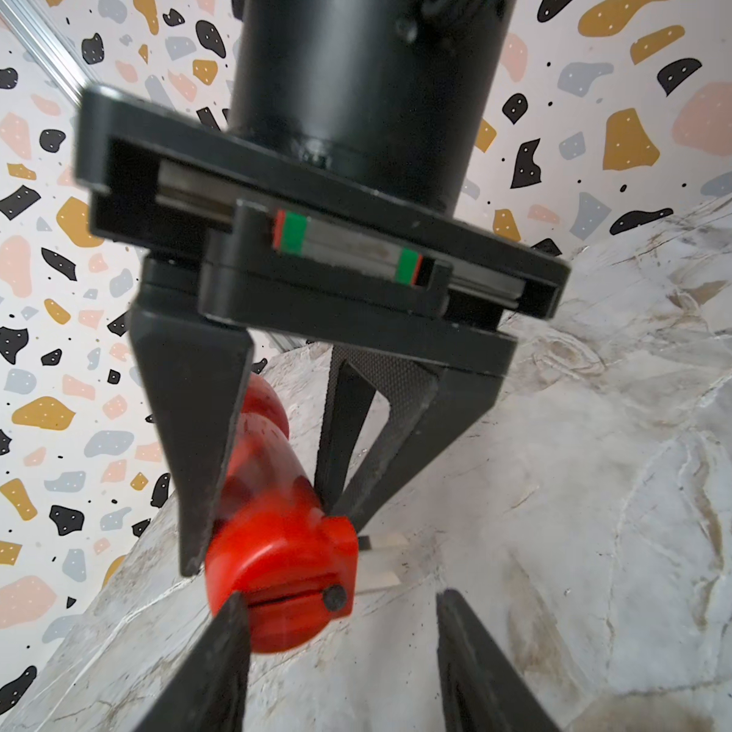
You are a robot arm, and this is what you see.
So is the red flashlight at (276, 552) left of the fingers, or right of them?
My answer: left.
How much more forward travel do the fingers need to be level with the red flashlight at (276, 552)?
Close to 0.6 cm.
